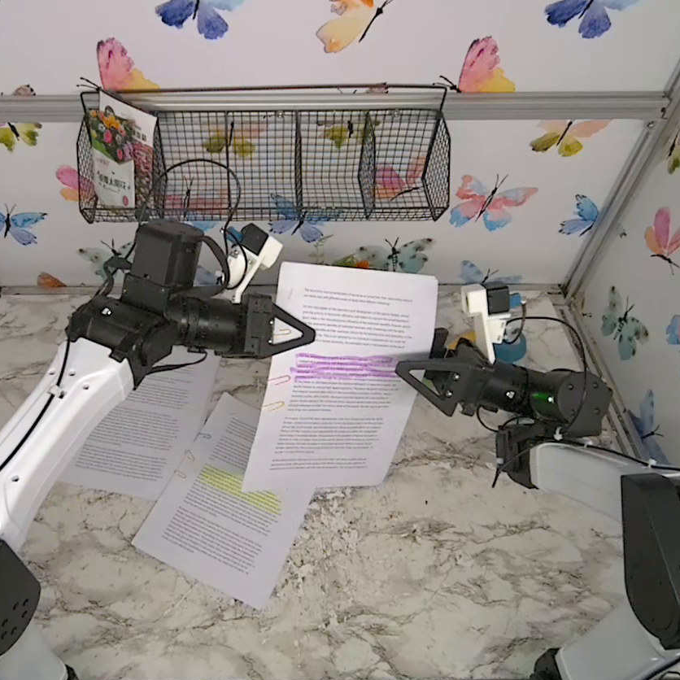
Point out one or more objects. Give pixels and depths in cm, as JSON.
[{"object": "seed packet in basket", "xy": [118, 133], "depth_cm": 89.6}]
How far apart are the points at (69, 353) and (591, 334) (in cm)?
108.5
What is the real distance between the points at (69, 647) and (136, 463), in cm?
28.0
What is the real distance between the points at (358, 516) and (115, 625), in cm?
38.1
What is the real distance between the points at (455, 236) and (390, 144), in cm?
27.5
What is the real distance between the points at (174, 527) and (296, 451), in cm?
27.0
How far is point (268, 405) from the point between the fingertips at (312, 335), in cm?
9.6
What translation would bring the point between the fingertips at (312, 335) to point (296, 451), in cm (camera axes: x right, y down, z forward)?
-1.4, 14.3, 5.9
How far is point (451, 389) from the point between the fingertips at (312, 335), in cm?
16.5
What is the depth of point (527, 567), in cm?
88.1
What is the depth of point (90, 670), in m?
0.800
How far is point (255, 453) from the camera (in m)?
0.745
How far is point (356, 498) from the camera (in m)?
0.954
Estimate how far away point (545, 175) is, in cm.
105.5
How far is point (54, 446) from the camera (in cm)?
48.6
